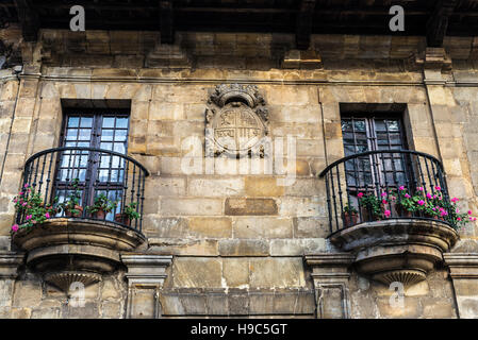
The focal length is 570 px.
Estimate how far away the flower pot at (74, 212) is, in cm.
638.7
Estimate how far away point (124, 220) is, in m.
6.609
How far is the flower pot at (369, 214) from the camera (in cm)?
673.0
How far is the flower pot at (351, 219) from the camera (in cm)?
667.2
